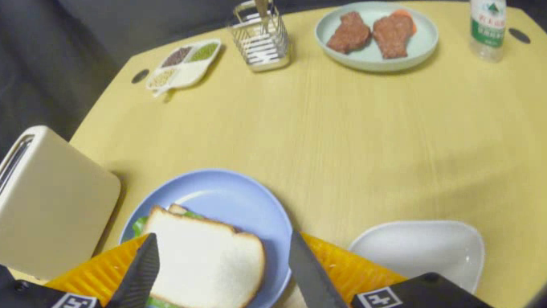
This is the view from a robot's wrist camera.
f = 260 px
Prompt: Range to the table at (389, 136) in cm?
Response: About 28.8 cm

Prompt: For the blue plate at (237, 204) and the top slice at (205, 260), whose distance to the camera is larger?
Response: The blue plate

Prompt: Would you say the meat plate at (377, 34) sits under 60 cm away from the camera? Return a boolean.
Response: True

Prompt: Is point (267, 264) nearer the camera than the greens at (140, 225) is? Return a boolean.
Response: True

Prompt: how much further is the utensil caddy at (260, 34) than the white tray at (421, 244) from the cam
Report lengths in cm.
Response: About 16.3 cm

